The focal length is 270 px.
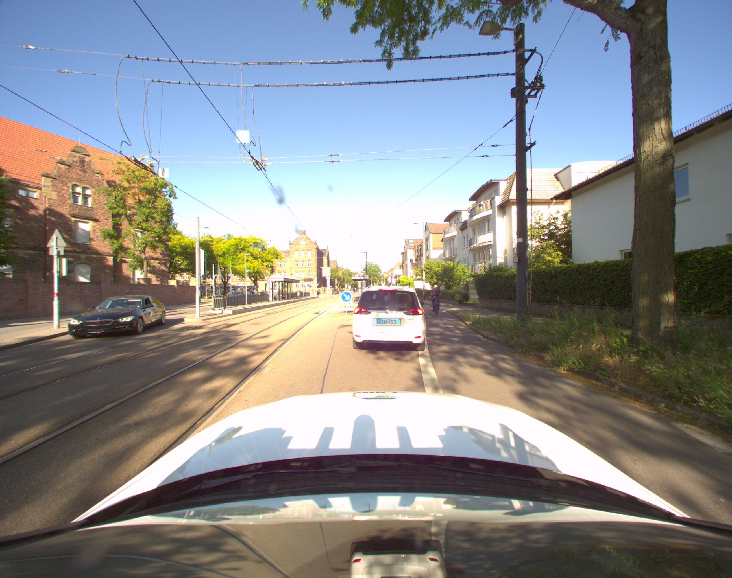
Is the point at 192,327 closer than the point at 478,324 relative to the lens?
No

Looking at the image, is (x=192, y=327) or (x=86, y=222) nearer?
(x=192, y=327)

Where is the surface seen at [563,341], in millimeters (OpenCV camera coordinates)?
(4045, 1118, 5753)

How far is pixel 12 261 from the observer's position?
1620cm

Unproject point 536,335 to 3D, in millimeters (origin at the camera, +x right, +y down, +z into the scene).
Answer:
(3458, 986, 5719)

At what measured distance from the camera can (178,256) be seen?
202 feet

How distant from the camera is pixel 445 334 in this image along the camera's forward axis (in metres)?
9.29

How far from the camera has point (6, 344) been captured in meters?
8.04

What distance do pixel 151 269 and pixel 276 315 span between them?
3109 centimetres

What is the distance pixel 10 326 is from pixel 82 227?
2658 centimetres

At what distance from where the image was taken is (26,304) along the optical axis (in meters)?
15.1

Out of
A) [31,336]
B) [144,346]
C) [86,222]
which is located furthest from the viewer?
[86,222]

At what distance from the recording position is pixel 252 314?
17685 mm

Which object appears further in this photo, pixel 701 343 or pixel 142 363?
pixel 142 363

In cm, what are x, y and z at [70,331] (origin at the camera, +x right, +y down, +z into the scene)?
(-1190, 172, 1084)

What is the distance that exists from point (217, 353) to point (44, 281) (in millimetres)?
17947

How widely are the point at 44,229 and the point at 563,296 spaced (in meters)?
45.8

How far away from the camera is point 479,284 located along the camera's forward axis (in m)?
18.6

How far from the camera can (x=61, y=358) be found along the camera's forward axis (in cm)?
669

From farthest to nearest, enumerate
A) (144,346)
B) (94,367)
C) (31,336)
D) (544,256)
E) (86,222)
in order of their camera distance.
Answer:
(86,222) → (544,256) → (31,336) → (144,346) → (94,367)

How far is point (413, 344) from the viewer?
6313 mm

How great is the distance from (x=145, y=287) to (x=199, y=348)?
23682 millimetres

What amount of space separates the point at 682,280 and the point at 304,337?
10.2 metres
